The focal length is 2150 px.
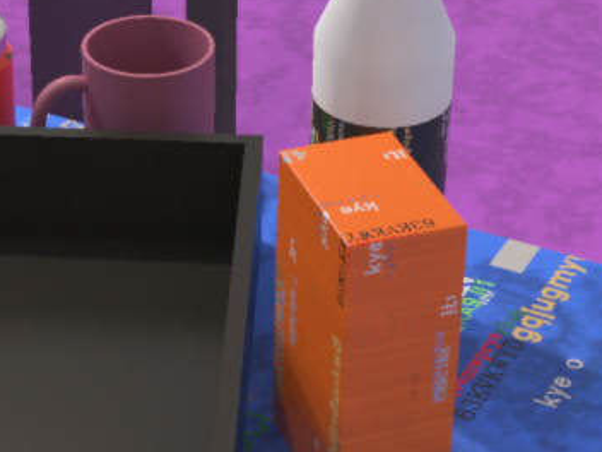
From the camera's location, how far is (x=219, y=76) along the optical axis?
2553 millimetres

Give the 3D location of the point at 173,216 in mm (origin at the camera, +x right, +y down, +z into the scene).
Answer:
(-78, -6, 1312)

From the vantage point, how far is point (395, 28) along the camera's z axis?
1.129 meters

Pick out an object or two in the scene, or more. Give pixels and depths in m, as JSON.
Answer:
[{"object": "box", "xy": [366, 326], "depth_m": 1.042}]

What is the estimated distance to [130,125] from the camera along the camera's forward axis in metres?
1.316

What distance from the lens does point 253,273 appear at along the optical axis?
3.997 ft

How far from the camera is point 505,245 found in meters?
1.334

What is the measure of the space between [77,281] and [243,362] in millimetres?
201

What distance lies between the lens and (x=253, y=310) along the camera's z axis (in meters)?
1.243

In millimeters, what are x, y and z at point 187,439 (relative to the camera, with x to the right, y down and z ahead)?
(-61, 114, 1158)

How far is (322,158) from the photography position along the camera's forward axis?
108.0cm

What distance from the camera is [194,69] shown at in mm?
1309
